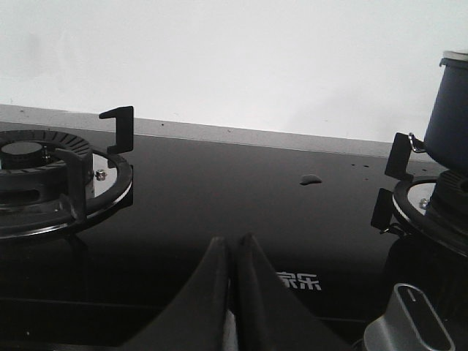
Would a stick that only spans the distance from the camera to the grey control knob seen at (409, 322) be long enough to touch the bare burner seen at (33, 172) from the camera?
no
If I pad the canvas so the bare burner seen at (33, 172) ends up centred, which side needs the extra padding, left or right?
left
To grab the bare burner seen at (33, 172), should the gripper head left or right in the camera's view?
left
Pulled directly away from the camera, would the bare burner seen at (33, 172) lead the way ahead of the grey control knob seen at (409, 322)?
yes
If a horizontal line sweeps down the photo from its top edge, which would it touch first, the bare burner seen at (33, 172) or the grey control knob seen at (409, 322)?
the bare burner
